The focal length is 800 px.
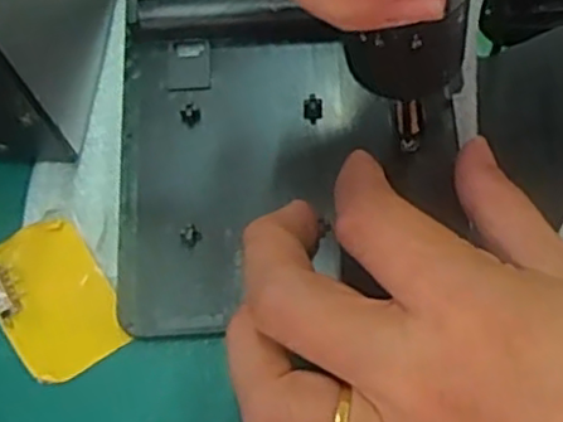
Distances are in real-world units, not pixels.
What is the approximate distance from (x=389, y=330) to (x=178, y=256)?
84mm

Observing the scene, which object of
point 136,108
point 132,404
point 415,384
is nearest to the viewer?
point 415,384

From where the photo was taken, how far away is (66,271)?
0.26m

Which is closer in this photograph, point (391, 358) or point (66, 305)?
point (391, 358)

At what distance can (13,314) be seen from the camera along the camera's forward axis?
0.26 meters

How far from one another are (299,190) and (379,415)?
8.9 cm

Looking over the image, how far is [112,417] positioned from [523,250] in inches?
5.16

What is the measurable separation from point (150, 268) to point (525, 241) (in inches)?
4.58

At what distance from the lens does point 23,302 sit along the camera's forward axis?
0.26 meters

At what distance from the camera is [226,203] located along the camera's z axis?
0.26 metres

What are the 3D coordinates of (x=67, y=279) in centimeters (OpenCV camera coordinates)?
(-6.6, 2.1, 25.7)

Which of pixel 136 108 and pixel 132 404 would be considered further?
pixel 136 108

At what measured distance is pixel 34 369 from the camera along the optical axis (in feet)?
0.82

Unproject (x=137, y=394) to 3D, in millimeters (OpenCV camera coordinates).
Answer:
(-43, 55, 246)

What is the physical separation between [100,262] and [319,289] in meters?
0.08

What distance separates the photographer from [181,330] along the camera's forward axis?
25.0 cm

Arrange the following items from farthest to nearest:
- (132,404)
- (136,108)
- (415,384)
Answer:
(136,108) → (132,404) → (415,384)

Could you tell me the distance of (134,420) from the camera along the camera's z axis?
0.798 ft

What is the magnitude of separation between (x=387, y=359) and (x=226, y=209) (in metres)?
0.09

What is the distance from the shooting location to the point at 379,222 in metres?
0.21

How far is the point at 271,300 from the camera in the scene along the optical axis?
0.21 metres

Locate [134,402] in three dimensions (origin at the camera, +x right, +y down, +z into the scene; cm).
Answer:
(-4.4, 5.7, 24.5)

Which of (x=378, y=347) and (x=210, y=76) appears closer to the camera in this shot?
(x=378, y=347)
